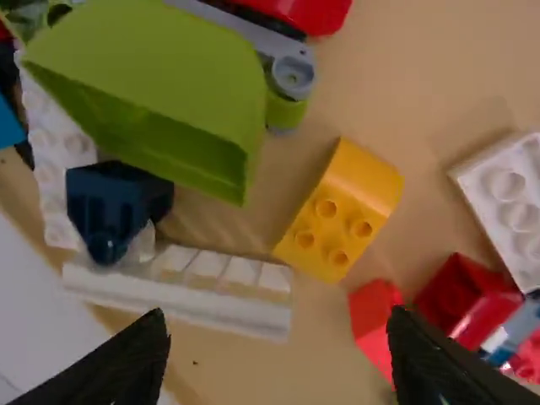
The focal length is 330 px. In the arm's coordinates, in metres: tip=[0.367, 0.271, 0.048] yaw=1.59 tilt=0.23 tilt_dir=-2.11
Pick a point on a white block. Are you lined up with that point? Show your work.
White block: at (182, 291)
Where the gripper would land: (300, 249)
Offset right in the picture ~ -0.044 m
Offset up in the picture ~ -0.011 m
Picture right, in the arm's axes = (cos(yaw), sin(yaw)) = (cos(1.59), sin(1.59)) = (-0.019, 1.000)
Picture up, in the arm's axes = (-sin(yaw), cos(yaw)) = (-1.000, -0.019)
Move = offset right * picture right + offset up * picture up = -0.044 * (-0.019, 1.000) + (-0.011) * (-1.000, -0.019) = (0.012, -0.044) m
Target = tip + move = (0.367, 0.271) + (0.012, -0.044) = (0.379, 0.227) m
Length of the move = sqrt(0.012**2 + (-0.044)**2) = 0.046 m
Lined up (within 0.02 m)? 0.046 >= 0.02, so no
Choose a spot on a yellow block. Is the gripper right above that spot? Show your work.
Yellow block: at (341, 211)
Where the gripper would land: (300, 249)
Offset right in the picture ~ 0.016 m
Offset up in the picture ~ 0.019 m
Picture right, in the arm's axes = (cos(yaw), sin(yaw)) = (cos(1.59), sin(1.59)) = (-0.019, 1.000)
Picture up, in the arm's axes = (-sin(yaw), cos(yaw)) = (-1.000, -0.019)
Move = offset right * picture right + offset up * picture up = 0.016 * (-0.019, 1.000) + 0.019 * (-1.000, -0.019) = (-0.019, 0.016) m
Target = tip + move = (0.367, 0.271) + (-0.019, 0.016) = (0.348, 0.287) m
Length of the move = sqrt((-0.019)**2 + 0.016**2) = 0.025 m
Lined up (within 0.02 m)? 0.025 >= 0.02, so no
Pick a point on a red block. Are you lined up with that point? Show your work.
Red block: at (371, 317)
Where the gripper would land: (300, 249)
Offset right in the picture ~ 0.032 m
Offset up in the picture ~ -0.032 m
Picture right, in the arm's axes = (cos(yaw), sin(yaw)) = (cos(1.59), sin(1.59)) = (-0.019, 1.000)
Picture up, in the arm's axes = (-sin(yaw), cos(yaw)) = (-1.000, -0.019)
Move = offset right * picture right + offset up * picture up = 0.032 * (-0.019, 1.000) + (-0.032) * (-1.000, -0.019) = (0.031, 0.033) m
Target = tip + move = (0.367, 0.271) + (0.031, 0.033) = (0.398, 0.304) m
Length of the move = sqrt(0.031**2 + 0.033**2) = 0.045 m
Lined up (within 0.02 m)? 0.045 >= 0.02, so no
